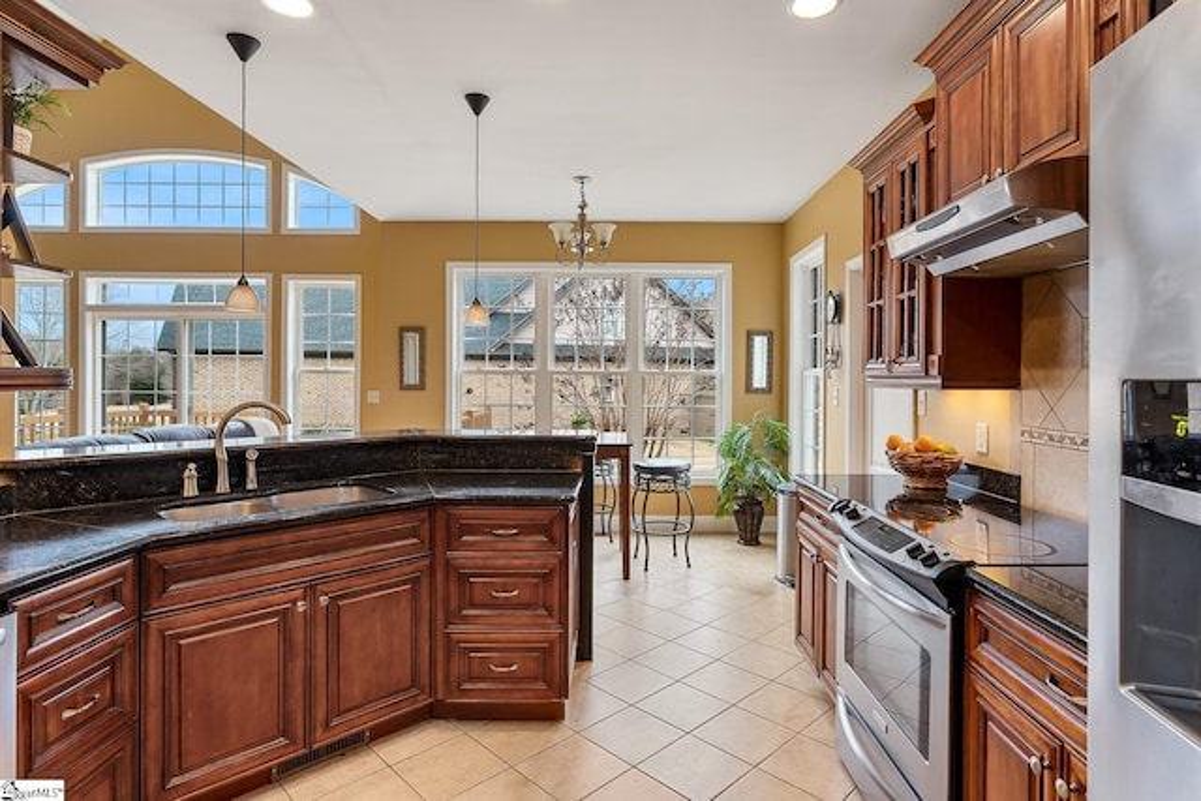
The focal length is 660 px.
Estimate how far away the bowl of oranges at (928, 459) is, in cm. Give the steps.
Endpoints: (887, 461), (962, 461)
Real size: about 28.7 cm
Size in the image = 962 - 887 = 75 px
Distance from the camera = focal length * real size / size in the image = 660 * 28.7 / 75 = 252.6 cm
